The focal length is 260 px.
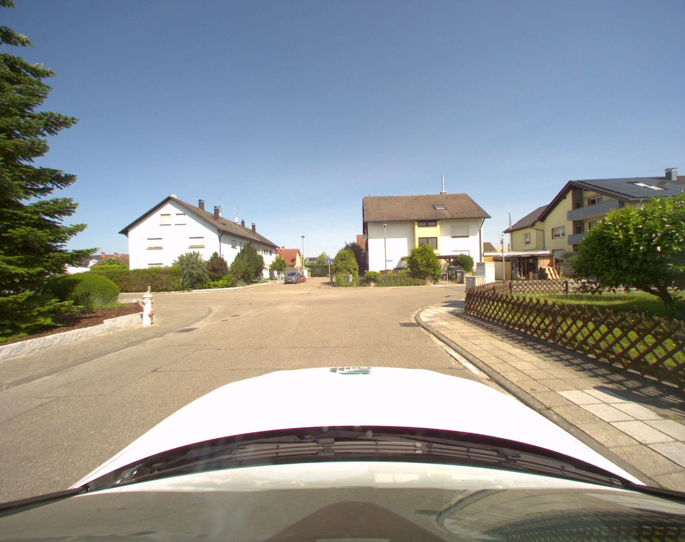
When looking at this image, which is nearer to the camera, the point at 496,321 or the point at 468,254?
the point at 496,321

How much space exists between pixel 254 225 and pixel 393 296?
39964 millimetres

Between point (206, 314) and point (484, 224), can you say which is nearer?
point (206, 314)

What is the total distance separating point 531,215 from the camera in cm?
4006

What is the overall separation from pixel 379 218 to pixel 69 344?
1008 inches

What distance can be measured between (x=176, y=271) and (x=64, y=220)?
1846 centimetres

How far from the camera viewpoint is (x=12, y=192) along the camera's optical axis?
514 centimetres

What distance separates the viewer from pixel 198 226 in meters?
28.7

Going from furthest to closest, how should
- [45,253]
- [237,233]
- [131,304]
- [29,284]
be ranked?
1. [237,233]
2. [131,304]
3. [29,284]
4. [45,253]

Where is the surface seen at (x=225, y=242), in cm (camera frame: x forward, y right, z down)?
(3066, -1453, -314)

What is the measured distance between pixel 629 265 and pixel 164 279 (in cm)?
2732

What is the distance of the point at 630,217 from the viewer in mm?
5543

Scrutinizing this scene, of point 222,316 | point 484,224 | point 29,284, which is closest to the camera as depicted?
point 29,284

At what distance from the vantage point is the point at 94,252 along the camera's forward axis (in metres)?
6.73

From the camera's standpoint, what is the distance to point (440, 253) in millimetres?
27929

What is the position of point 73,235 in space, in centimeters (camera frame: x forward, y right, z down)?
(731, -780, -97)

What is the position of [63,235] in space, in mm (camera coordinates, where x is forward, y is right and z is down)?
(6400, -7080, -825)

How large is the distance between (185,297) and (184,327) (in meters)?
11.3

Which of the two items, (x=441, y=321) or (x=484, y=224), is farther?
(x=484, y=224)

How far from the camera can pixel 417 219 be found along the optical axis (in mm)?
27735

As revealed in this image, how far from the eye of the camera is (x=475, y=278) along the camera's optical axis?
8.73 m

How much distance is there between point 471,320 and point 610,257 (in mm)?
3228

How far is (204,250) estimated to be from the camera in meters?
28.7
